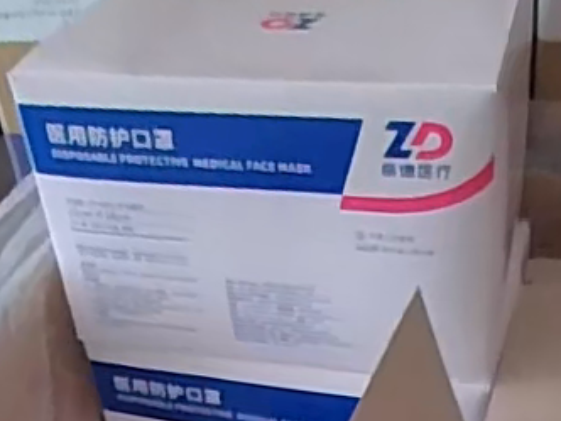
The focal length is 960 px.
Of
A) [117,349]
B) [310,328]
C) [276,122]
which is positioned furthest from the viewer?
[117,349]

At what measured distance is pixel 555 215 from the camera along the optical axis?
66.6cm

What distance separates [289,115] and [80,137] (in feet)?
0.40

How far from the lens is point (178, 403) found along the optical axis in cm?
62.2

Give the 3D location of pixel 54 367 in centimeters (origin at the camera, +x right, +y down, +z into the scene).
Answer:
(-14.2, 9.9, 60.4)

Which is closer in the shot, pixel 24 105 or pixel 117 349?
pixel 24 105

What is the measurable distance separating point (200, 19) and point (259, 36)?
0.137 ft

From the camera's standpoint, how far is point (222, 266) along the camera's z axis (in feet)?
1.81

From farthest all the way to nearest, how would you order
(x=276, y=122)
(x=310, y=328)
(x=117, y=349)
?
1. (x=117, y=349)
2. (x=310, y=328)
3. (x=276, y=122)

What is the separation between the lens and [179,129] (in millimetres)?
513

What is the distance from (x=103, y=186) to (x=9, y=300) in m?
0.10

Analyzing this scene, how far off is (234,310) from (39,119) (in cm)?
15.2

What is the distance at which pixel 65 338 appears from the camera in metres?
0.62

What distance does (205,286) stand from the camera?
561mm

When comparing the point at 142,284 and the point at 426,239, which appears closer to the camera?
the point at 426,239

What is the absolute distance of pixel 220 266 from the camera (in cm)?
55.1

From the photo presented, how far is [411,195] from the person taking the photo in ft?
1.60

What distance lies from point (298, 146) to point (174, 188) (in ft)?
0.27

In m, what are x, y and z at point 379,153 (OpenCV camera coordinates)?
(0.049, -0.028, 0.481)

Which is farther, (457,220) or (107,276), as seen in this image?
(107,276)

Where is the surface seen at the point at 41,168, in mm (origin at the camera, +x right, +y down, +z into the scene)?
(-134, -23, 548)

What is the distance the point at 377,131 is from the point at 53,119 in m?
0.18

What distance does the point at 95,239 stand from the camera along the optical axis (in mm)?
566
